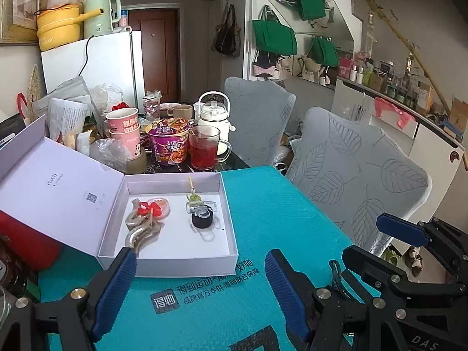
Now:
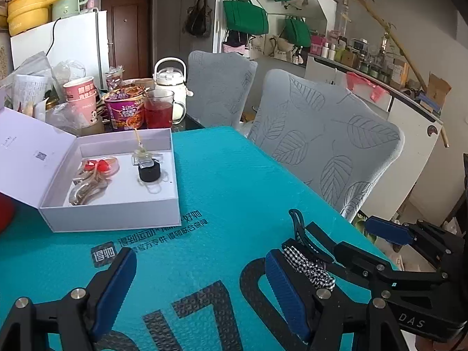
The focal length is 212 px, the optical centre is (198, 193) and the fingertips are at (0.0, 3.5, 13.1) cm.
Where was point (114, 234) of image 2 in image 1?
[172, 282]
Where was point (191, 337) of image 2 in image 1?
out of view
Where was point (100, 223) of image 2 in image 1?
[158, 271]
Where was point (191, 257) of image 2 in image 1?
[245, 304]
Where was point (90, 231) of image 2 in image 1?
[147, 277]
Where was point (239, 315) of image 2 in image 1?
out of view
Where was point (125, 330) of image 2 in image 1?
out of view
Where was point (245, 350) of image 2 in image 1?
out of view
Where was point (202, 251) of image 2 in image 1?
[254, 299]
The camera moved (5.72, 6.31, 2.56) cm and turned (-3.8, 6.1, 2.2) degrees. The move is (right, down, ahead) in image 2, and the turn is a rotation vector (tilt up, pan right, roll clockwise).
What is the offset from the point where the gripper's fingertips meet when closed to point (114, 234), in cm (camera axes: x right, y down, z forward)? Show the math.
Match in image 1: (172, 282)
Lens distortion: too large to triangulate
Estimated depth ≈ 30.3 cm
Right of the camera ≈ -12.9 cm
Down from the camera ≈ 6.3 cm
Offset = (right, down, depth) - fingertips = (-12.9, 6.3, 30.3) - (0.0, 3.5, 13.1) = (-12.9, 2.8, 17.2) cm
Between the fingers? no
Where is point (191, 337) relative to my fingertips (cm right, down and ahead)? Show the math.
Match in image 1: out of view, so can't triangulate
Estimated depth ≈ 20.0 cm
Right of the camera ≈ -0.8 cm
Down from the camera ≈ 16.2 cm
Offset = (right, down, depth) - fingertips = (-0.8, 16.2, 20.0) - (0.0, 3.5, 13.1) = (-0.8, 12.7, 6.9) cm
Between the fingers? no
